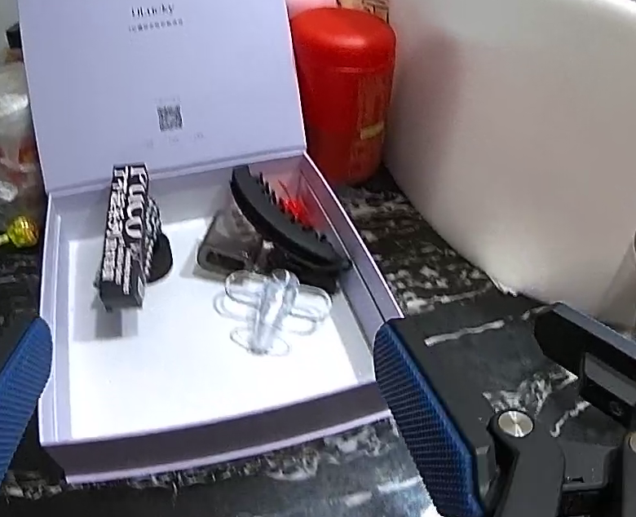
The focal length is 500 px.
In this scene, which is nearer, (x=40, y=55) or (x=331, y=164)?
(x=40, y=55)

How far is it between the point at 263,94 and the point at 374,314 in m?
0.201

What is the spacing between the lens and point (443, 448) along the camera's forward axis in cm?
8.7

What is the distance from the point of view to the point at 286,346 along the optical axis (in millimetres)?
357

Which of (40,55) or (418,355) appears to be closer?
(418,355)

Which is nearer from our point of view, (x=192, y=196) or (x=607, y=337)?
(x=607, y=337)

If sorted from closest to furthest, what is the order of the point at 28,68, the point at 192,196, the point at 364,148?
the point at 28,68 → the point at 192,196 → the point at 364,148

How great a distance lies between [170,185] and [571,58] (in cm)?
32.6

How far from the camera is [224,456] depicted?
29.6cm

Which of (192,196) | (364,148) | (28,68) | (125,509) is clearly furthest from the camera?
(364,148)

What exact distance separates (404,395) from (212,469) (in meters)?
0.226

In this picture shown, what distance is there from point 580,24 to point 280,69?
24.7 centimetres

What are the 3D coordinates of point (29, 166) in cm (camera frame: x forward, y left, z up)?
(36.7, 24.2, 7.4)

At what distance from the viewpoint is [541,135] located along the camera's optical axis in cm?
32.8

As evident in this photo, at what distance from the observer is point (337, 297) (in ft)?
1.283

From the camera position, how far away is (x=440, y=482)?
0.086 metres

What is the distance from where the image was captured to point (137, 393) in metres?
0.318

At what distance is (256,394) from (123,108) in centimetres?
24.4

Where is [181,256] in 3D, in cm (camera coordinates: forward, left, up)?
(40.6, 11.3, 0.1)

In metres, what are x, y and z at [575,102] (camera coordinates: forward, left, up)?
(0.296, -0.179, 0.095)

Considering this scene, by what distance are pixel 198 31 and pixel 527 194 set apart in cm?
29.2

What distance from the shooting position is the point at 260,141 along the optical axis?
1.352 feet

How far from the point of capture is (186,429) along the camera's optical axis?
0.254 m
